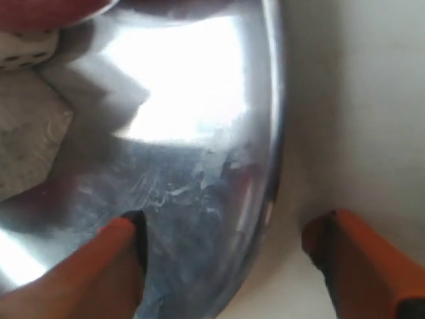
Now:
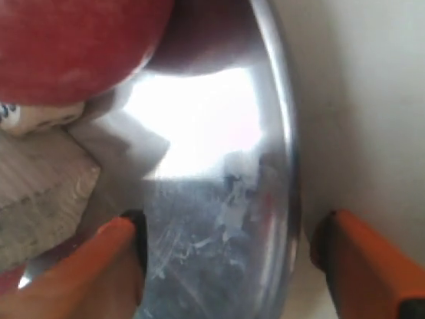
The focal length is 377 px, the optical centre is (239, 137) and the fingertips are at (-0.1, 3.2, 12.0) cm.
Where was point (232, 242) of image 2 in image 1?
[209, 190]
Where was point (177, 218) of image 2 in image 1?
[153, 165]
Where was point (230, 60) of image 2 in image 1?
[218, 5]
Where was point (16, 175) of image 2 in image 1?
out of view
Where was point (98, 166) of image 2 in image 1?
[71, 110]
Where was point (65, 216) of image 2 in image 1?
[35, 160]
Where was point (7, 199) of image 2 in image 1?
out of view
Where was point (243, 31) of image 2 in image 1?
out of view
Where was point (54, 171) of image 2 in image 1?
[23, 110]
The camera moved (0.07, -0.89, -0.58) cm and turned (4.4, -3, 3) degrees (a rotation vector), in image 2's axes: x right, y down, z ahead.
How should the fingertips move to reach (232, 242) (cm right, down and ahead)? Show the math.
Same point in image 1: (209, 190)
Lens distortion: small
Without the rotation = (209, 190) rotated by (-4.4, 3, -3) degrees = (232, 221)
Shift in y = 221 - 242 = -21 px
Pixels from centre = 221 - 137 = 84 px
Depth = (focal length × move down - pixels from centre × move ahead) / shift = (377 × (-0.89) - 84 × (-0.58)) / (-21) = (-335.53 - (-48.72)) / (-21) = -286.81 / (-21) = 13.7 cm
Right of the camera = (x - centre x) × depth / focal length = (232 - 239) × 13.7 / 377 = -0.3 cm
Down from the camera = (y - centre y) × depth / focal length = (242 - 137) × 13.7 / 377 = 3.8 cm
From the fingertips = (right, down, depth) - fingertips = (-0.3, 3.8, 13.7) - (-0.1, 3.2, 12.0) = (-0.2, 0.6, 1.7) cm
If I closed now, would that point be between the fingertips? maybe
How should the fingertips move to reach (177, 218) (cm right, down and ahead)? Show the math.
Same point in image 1: (153, 165)
Lens distortion: small
Without the rotation = (153, 165) rotated by (-4.4, 3, -3) degrees = (175, 198)
Shift in y = 198 - 218 = -20 px
Pixels from centre = 198 - 137 = 61 px
Depth = (focal length × move down - pixels from centre × move ahead) / shift = (377 × (-0.89) - 61 × (-0.58)) / (-20) = (-335.53 - (-35.38)) / (-20) = -300.15 / (-20) = 15.0 cm
Right of the camera = (x - centre x) × depth / focal length = (177 - 239) × 15.0 / 377 = -2.5 cm
Down from the camera = (y - centre y) × depth / focal length = (218 - 137) × 15.0 / 377 = 3.2 cm
From the fingertips = (right, down, depth) - fingertips = (-2.5, 3.2, 15.0) - (-0.1, 3.2, 12.0) = (-2.4, 0.0, 3.0) cm
If I closed now, would that point be between the fingertips? no
